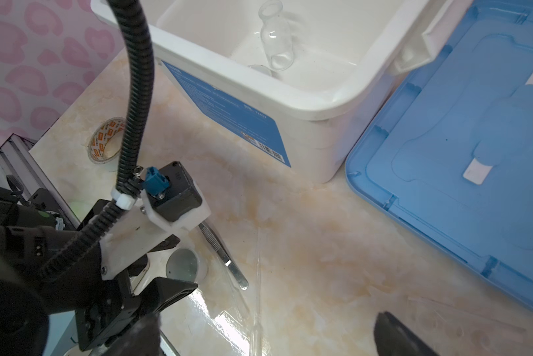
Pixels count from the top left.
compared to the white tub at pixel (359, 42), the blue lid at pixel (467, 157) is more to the right in this shot.
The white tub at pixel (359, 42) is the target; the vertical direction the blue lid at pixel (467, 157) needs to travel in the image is up.
